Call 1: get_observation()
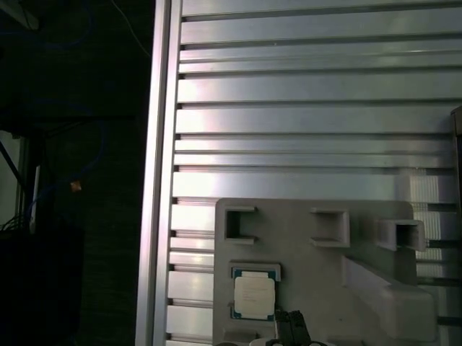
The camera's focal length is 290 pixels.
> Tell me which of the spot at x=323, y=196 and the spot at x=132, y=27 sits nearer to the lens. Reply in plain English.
Of the spot at x=132, y=27 and the spot at x=323, y=196, the one nearer the lens is the spot at x=323, y=196.
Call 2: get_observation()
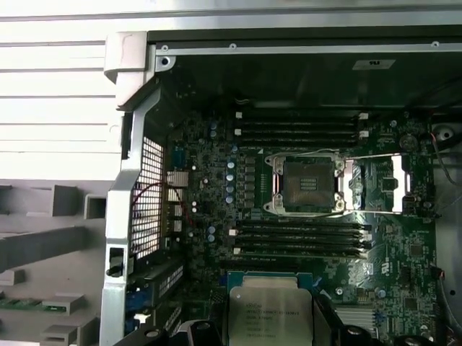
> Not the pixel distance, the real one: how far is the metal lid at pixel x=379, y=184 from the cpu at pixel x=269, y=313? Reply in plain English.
The Euclidean distance from the metal lid at pixel x=379, y=184 to the cpu at pixel x=269, y=313 measures 9.8 inches.
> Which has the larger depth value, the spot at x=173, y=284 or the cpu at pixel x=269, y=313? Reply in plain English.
Out of the spot at x=173, y=284 and the cpu at pixel x=269, y=313, the one further from the camera is the spot at x=173, y=284.
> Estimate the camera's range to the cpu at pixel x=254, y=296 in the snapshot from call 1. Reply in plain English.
The photo places the cpu at pixel x=254, y=296 in the snapshot from call 1 at a depth of 12.6 inches.
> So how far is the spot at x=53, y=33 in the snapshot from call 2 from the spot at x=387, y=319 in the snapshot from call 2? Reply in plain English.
The 3D distance between the spot at x=53, y=33 in the snapshot from call 2 and the spot at x=387, y=319 in the snapshot from call 2 comes to 22.2 inches.
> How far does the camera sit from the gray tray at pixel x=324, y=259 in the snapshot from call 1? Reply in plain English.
The camera sees the gray tray at pixel x=324, y=259 in the snapshot from call 1 at a depth of 12.8 inches.
